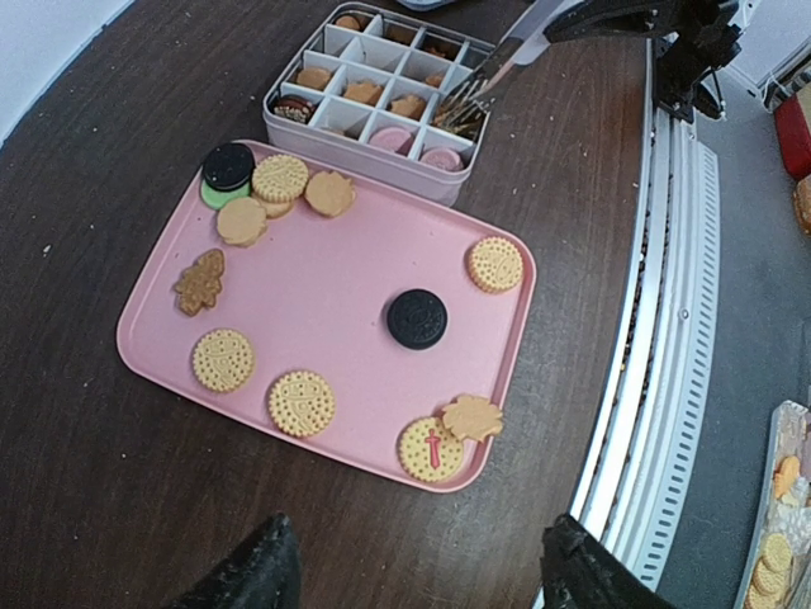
Query: On the image's horizontal axis, does the round golden cookie seen at column 223, row 354 fall left or right of the black cookie seen at column 418, row 314?
[A] left
[B] right
Result: A
Query: Toward which side edge of the image should the pink tray seen at column 308, row 292 be moved to line up with the gripper?
[A] right
[B] left
Result: A
